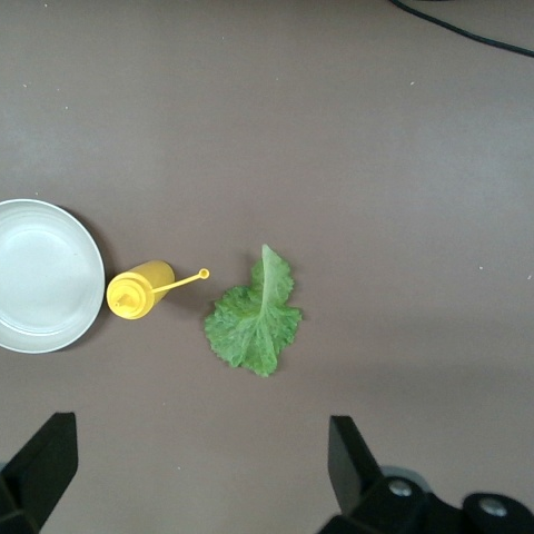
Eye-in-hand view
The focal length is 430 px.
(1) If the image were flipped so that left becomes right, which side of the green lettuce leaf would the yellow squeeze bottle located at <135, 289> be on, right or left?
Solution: right
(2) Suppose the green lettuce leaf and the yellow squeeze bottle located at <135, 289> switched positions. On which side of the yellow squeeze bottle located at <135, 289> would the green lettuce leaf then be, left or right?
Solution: left
